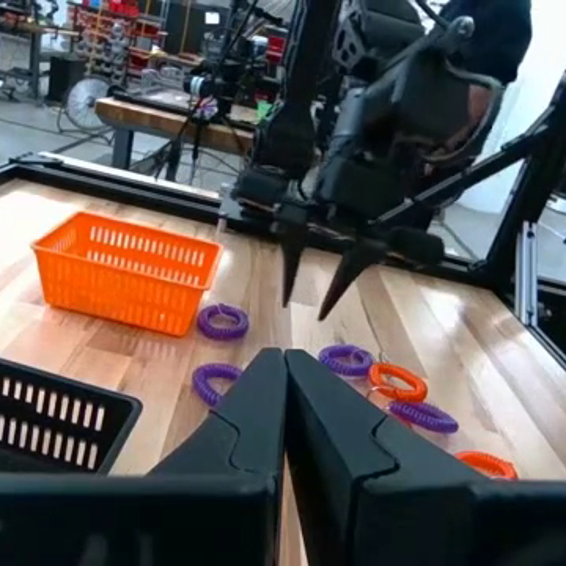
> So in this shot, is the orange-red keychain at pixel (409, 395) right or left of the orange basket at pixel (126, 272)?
right
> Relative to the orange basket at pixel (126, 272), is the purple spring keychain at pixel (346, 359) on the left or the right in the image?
right
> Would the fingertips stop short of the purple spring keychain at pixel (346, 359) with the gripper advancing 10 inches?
yes
